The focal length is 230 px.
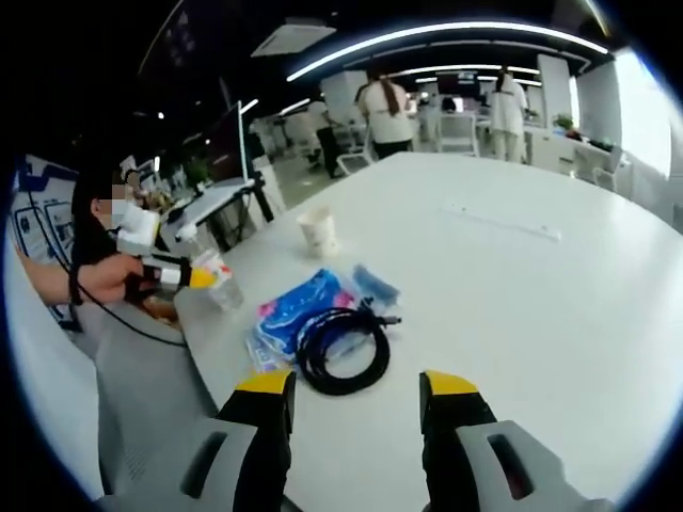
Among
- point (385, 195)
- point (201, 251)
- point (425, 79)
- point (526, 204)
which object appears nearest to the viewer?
point (201, 251)

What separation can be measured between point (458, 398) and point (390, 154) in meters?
2.361

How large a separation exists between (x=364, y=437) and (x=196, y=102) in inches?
208.87

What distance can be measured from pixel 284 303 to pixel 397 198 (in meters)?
0.416

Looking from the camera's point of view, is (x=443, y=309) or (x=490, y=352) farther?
(x=443, y=309)

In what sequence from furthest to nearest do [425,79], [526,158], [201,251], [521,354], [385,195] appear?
1. [425,79]
2. [526,158]
3. [385,195]
4. [201,251]
5. [521,354]

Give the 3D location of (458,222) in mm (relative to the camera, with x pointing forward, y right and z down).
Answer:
(433, 226, -90)

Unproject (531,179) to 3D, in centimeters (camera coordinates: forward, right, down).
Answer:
(55.2, 62.3, -29.5)

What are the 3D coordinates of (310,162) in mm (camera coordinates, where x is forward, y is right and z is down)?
(4132, -819, -2046)

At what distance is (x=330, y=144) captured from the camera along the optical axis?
317.8cm

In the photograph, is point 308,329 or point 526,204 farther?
point 526,204

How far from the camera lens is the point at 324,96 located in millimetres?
4022

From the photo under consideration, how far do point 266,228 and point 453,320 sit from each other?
0.562 meters

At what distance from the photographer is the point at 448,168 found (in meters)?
0.740

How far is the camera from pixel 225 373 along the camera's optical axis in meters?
0.263

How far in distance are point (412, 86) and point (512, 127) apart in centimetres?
195.4

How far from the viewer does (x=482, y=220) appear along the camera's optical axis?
420mm

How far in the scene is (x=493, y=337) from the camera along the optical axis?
8.83 inches

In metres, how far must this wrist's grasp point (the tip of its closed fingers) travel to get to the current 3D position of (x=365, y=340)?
0.145

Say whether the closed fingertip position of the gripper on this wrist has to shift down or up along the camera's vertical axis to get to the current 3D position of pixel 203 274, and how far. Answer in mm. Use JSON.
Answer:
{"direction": "up", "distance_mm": 41}

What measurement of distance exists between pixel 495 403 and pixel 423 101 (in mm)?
4124

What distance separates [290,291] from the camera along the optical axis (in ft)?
1.128

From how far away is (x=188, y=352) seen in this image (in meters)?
0.325

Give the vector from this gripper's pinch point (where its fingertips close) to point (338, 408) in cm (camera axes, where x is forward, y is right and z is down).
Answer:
(7.9, -2.4, 9.7)

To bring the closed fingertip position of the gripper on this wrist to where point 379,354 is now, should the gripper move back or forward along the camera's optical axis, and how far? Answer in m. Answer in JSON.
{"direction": "forward", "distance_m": 0.112}

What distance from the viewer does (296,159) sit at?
425.9 cm

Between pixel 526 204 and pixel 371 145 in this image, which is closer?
pixel 526 204
